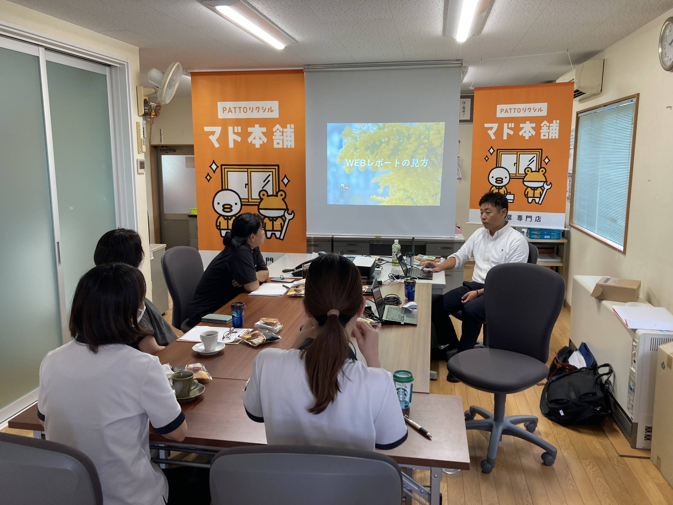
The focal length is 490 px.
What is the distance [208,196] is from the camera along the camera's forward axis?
17.7 ft

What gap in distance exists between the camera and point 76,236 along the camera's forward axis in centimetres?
388

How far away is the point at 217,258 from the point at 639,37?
3576 mm

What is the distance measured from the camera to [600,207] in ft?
15.9

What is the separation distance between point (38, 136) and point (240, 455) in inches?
128

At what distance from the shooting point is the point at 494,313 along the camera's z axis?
2.88 metres

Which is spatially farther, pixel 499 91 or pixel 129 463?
pixel 499 91

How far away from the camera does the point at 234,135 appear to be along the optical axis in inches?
207

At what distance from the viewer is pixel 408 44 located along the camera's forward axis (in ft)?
13.7

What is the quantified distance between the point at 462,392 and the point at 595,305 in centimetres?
113

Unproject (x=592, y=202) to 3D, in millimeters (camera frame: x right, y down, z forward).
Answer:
(2656, -516, 5125)

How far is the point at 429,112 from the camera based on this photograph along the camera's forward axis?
195 inches

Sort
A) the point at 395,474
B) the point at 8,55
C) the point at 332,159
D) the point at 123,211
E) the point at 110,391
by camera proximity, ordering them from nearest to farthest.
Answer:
the point at 395,474
the point at 110,391
the point at 8,55
the point at 123,211
the point at 332,159

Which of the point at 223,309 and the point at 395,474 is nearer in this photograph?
the point at 395,474

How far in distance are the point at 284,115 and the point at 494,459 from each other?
384 centimetres

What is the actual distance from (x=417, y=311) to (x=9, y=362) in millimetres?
2681

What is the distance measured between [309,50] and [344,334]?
372cm

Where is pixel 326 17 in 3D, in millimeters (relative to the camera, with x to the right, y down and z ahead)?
(-69, -1621, 3410)

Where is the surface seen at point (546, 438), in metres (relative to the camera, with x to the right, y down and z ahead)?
(1.25, 1.11, 2.95)

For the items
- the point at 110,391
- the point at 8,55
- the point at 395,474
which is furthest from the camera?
the point at 8,55

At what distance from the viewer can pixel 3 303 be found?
10.4 feet

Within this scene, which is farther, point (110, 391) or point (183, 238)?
point (183, 238)

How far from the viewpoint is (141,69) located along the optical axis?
5.36 meters
